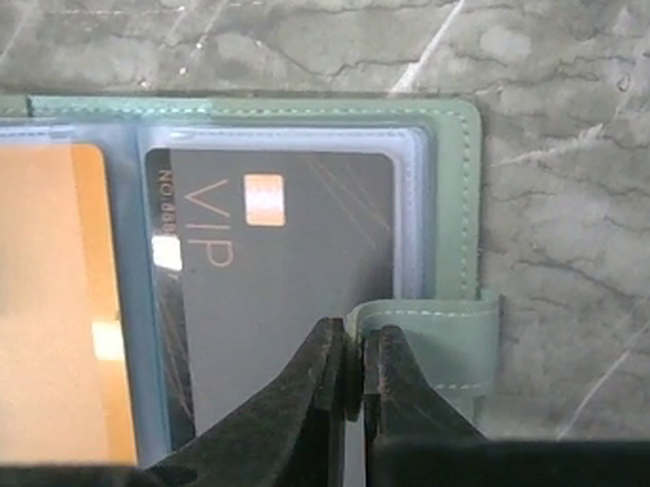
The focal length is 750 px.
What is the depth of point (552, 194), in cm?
16.0
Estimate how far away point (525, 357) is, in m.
0.170
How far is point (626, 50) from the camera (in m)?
0.150
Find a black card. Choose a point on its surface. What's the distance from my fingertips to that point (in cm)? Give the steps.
Where the fingertips would meet: at (375, 333), depth ≈ 14.9 cm
Black card: at (273, 243), depth ≈ 16.7 cm
Forward = object depth − fingertip depth = 16.7 − 14.9 = 1.8 cm
Right of the fingertips ≈ -2.3 cm
Down from the fingertips ≈ -1.8 cm
Straight-line distance = √(forward² + right² + down²) = √(1.8² + (-2.3)² + (-1.8)²) = 3.4 cm
